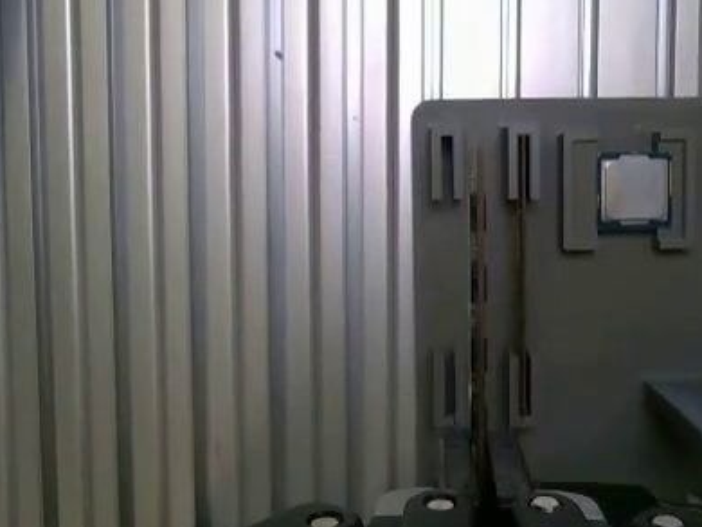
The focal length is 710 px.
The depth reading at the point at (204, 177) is 36.6 cm.
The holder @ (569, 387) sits 35.2 cm from the camera.
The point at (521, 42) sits 34.4 cm from the camera.
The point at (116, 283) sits 37.7 cm from the camera.
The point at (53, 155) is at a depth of 37.1 cm.
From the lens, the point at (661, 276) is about 34.2 cm away.
